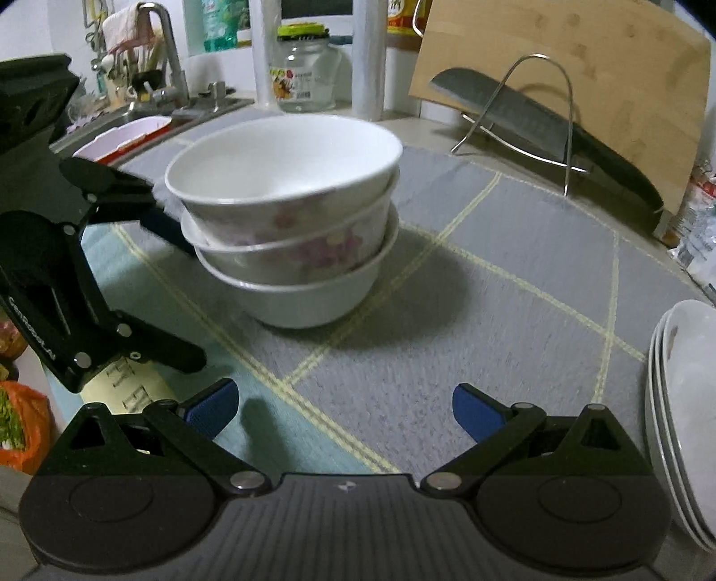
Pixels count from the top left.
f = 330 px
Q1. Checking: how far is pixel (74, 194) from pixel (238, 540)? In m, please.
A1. 0.188 metres

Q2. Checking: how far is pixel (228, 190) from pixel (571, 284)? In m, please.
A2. 0.245 metres

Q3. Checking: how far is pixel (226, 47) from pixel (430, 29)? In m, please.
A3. 0.563 metres

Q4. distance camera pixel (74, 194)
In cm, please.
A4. 12.9 centimetres

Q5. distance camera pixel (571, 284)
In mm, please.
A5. 211 millimetres

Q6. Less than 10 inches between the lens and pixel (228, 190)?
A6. Yes

